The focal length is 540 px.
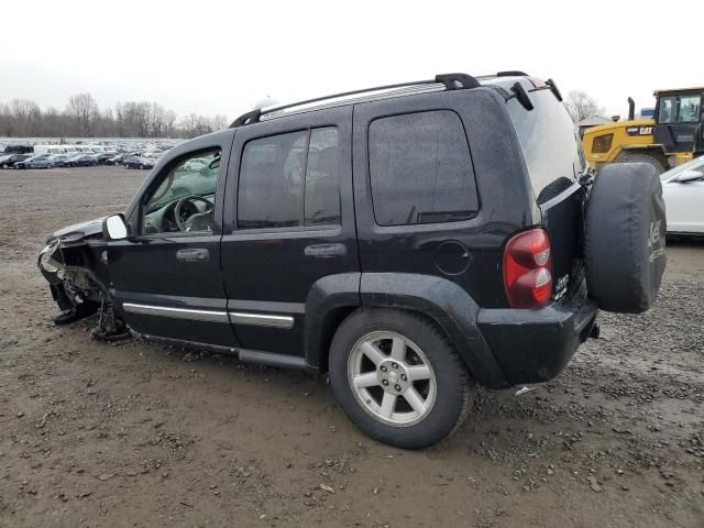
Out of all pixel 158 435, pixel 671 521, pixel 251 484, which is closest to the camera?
pixel 671 521

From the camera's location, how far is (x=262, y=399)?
3.66m

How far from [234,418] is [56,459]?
1005 mm

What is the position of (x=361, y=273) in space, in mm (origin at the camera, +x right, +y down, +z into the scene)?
(50, 50, 2865)

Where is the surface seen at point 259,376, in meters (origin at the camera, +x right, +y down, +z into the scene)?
(-0.69, 0.84, 4.01)

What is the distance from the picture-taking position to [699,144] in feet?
44.9

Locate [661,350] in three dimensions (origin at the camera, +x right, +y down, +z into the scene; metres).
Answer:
(2.39, 0.67, 4.16)

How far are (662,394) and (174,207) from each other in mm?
3724

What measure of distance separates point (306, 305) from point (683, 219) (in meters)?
6.89

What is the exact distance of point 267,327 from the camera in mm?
3342

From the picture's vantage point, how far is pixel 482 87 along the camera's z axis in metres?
2.61

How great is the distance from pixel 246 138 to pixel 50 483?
223 cm

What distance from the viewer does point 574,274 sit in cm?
290

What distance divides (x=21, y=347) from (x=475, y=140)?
4.35 m

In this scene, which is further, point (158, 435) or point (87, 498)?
point (158, 435)

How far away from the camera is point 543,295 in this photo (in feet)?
8.38

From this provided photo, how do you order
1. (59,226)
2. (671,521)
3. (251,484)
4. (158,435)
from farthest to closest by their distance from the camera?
1. (59,226)
2. (158,435)
3. (251,484)
4. (671,521)

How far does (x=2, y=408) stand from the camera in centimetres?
365

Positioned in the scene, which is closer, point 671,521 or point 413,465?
point 671,521

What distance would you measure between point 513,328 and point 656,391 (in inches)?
65.3

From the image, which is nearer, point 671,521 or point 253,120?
point 671,521

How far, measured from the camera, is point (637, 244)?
2.63 m

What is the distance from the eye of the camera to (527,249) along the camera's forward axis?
8.11 ft
